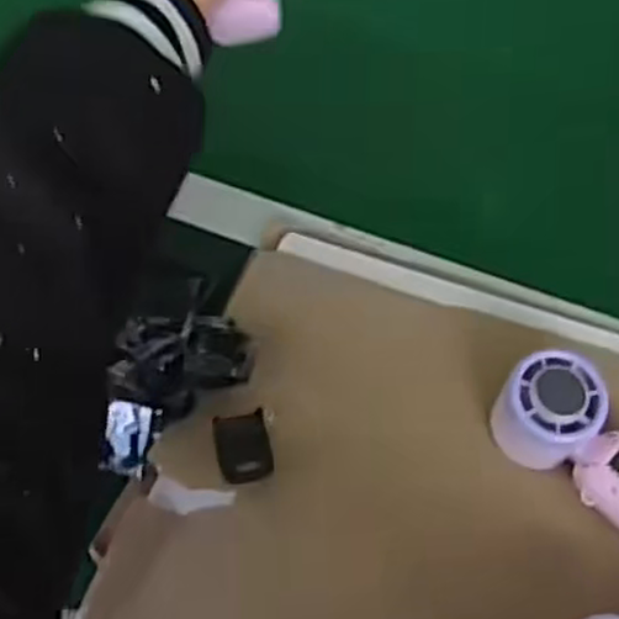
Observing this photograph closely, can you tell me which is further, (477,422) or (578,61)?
(578,61)

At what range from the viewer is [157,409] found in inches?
20.98

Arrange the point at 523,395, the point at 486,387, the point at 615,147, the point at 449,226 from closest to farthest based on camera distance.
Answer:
the point at 523,395
the point at 486,387
the point at 615,147
the point at 449,226

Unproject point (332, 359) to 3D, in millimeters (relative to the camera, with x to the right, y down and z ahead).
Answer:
(15, 30, 557)

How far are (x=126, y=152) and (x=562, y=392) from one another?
0.263 metres

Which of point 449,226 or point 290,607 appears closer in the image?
point 290,607

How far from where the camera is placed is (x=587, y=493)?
19.52 inches

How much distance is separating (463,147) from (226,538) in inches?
23.43

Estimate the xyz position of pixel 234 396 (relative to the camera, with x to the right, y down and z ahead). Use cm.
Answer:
(-4.4, 5.2, 54.8)

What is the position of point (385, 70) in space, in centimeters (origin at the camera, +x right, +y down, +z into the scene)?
(8.7, -27.3, 102.3)

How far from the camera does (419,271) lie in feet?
1.917

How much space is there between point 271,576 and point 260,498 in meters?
0.044

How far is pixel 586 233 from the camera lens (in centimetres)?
88.4

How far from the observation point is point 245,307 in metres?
0.570

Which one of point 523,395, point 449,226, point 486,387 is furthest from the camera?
point 449,226

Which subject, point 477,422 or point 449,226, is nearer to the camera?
point 477,422

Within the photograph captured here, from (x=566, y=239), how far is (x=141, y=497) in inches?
21.51

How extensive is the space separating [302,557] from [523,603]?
0.414 feet

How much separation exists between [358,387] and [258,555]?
0.369 ft

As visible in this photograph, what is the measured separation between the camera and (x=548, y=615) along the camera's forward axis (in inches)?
19.48

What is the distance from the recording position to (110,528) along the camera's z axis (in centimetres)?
52.1

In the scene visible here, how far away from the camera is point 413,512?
1.720 feet

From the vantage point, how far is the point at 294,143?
107.4cm
